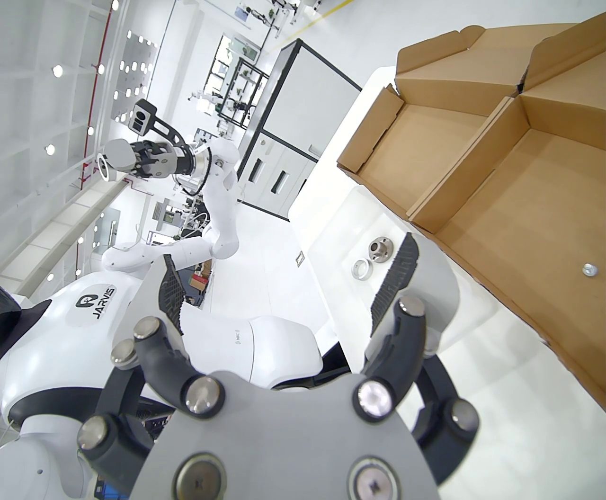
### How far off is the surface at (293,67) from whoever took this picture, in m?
It's roughly 0.882m from the lens.

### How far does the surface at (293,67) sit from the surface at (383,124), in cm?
I'd say 56.1cm.

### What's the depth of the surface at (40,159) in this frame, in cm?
Roughly 399.5cm from the viewpoint.

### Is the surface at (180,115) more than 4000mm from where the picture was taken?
yes

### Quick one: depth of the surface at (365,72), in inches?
82.2in from the camera.

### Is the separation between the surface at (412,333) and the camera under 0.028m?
no

